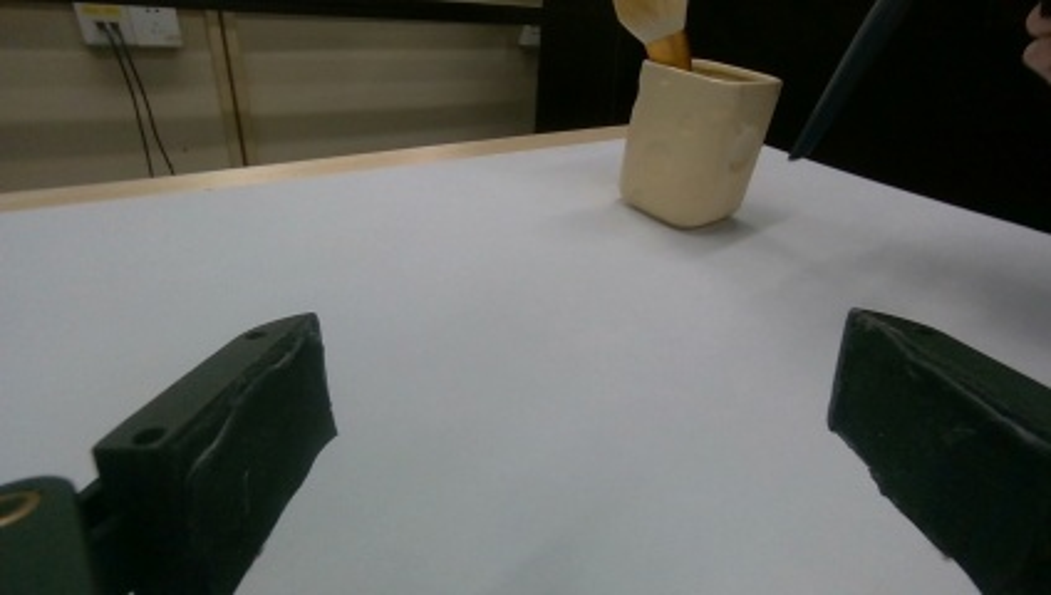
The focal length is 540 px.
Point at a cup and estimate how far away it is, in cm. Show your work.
Location: (695, 145)
Edges: (629, 127), (756, 159)
Span in the image = √((756 - 629)² + (159 - 127)²) = 131 px
Real span ≈ 9.7 cm
Distance from the camera = focal length × real span / span in the image = 540 × 9.7 / 131 = 40.0 cm
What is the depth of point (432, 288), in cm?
30.2
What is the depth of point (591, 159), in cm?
52.4
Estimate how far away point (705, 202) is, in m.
0.392
